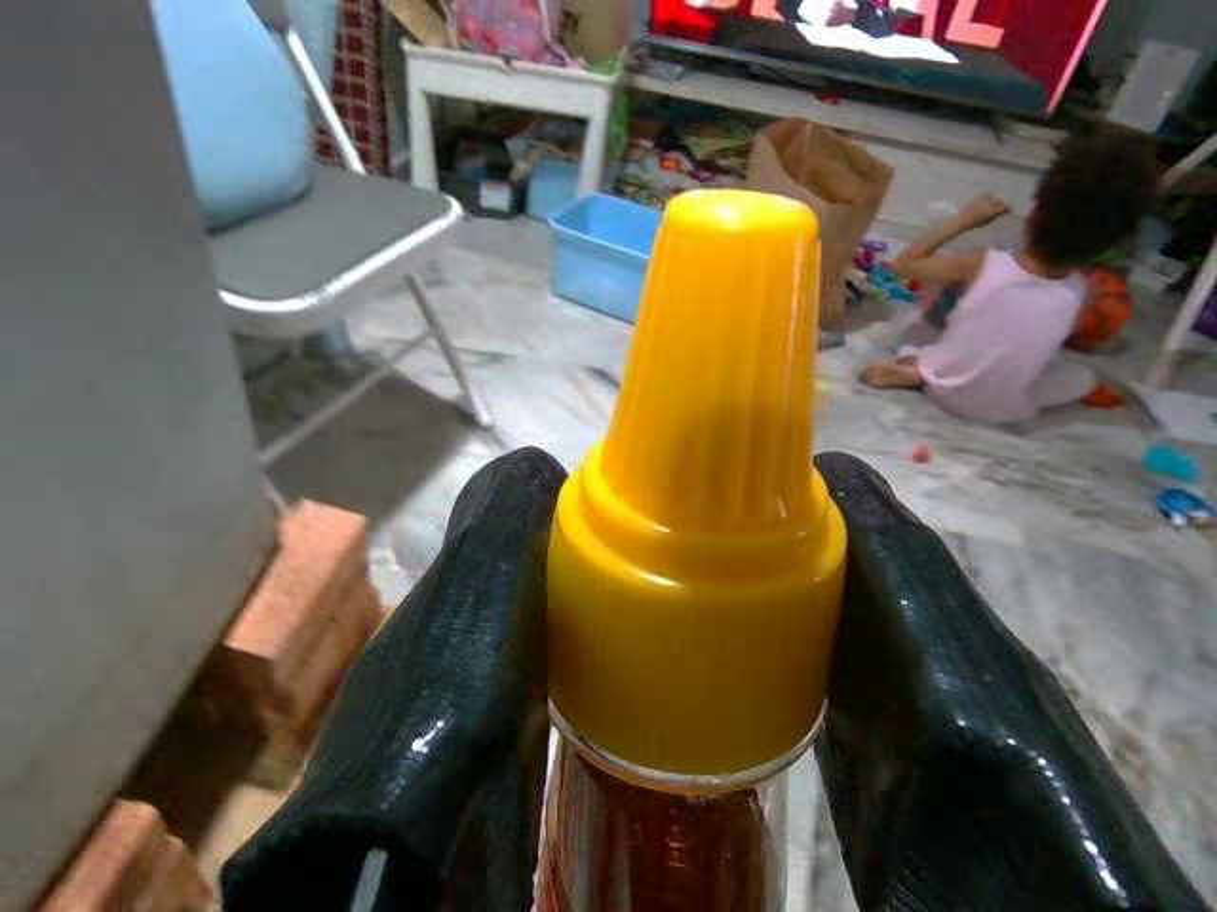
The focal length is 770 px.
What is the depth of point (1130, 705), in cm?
100.0
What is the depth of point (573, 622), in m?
0.07
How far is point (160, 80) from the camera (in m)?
0.50
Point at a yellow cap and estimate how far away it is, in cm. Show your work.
Pixel: (698, 540)
Endpoints: (695, 192), (695, 776)
Span in pixels = 776 - 192 = 584 px
Actual span: about 5.4 cm
Depth = focal length * actual span / span in pixels = 770 * 5.4 / 584 = 7.1 cm
